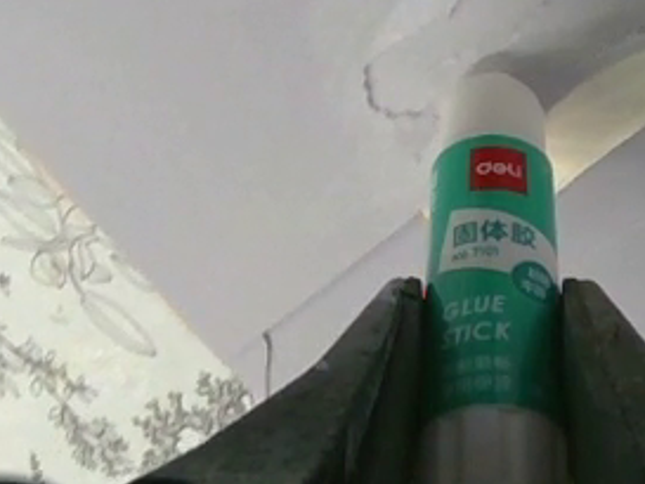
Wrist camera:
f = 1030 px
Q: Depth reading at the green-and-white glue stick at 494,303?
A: About 13.4 centimeters
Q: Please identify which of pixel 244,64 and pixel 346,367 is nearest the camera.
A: Pixel 346,367
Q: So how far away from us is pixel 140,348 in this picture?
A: About 24.0 centimeters
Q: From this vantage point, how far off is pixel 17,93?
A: About 21.5 centimeters
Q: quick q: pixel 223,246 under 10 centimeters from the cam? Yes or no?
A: No
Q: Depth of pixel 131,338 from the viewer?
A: About 24.0 centimeters
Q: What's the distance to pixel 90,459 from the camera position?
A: About 26.6 centimeters
